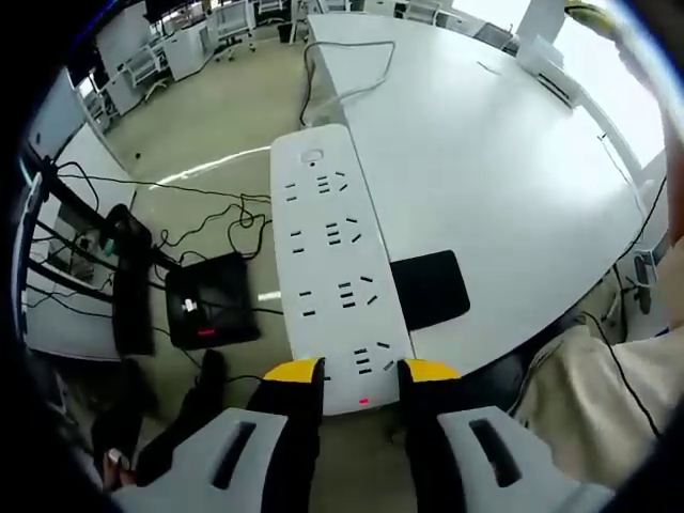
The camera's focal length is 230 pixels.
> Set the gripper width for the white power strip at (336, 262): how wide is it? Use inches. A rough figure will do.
Just about 3 in.
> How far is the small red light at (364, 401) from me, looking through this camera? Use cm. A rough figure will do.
12 cm.
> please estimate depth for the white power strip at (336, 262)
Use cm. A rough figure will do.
Its depth is about 14 cm.
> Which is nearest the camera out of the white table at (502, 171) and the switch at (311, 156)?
The switch is in front.
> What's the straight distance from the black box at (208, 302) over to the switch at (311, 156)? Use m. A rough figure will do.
I'd say 0.87 m.
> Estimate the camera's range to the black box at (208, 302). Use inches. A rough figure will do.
The black box at (208, 302) sits about 30 in away.
